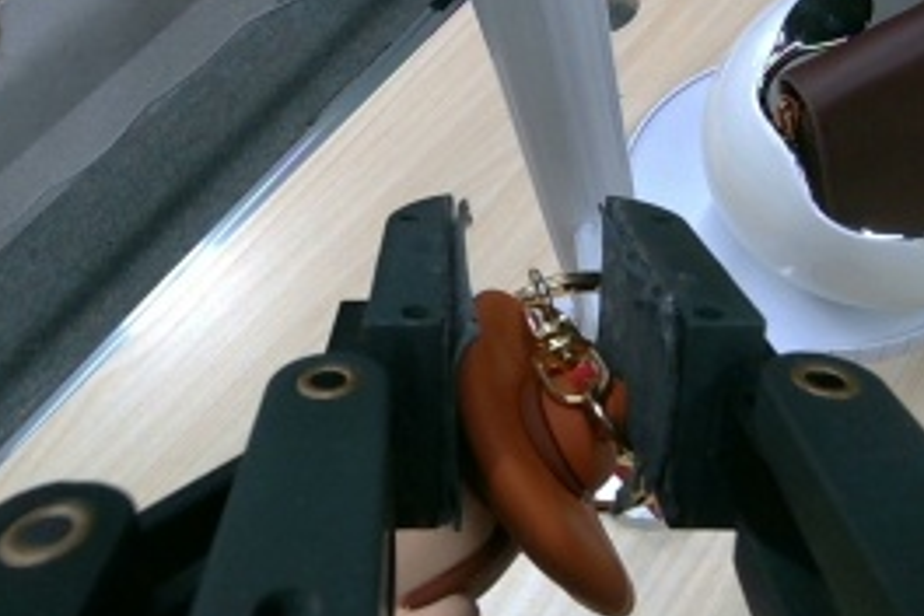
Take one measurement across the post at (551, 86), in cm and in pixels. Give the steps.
Physical span ≈ 1.9 cm
Edges: (505, 101), (615, 66)
Span in the image = √((615 - 505)² + (101 - 66)²) = 115 px
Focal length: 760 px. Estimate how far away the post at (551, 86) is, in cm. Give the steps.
Distance from the camera = focal length · physical span / span in the image = 760 · 1.9 / 115 = 12.6 cm
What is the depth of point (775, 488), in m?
0.070
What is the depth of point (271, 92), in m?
1.522
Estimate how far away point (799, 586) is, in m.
0.067
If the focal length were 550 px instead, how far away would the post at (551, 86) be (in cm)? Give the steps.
Distance from the camera = focal length · physical span / span in the image = 550 · 1.9 / 115 = 9.1 cm
